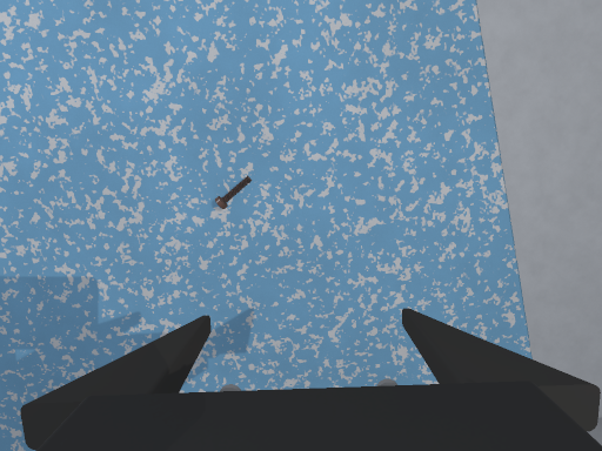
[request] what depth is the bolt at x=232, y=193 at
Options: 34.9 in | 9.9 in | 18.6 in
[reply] 9.9 in
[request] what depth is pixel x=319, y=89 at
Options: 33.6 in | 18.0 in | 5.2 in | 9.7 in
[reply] 9.7 in
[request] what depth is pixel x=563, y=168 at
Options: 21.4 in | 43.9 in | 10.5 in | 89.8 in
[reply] 43.9 in
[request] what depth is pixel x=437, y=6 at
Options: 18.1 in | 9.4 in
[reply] 9.4 in
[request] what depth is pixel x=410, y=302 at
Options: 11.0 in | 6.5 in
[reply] 11.0 in
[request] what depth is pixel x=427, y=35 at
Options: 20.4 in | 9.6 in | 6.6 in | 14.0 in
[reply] 9.6 in
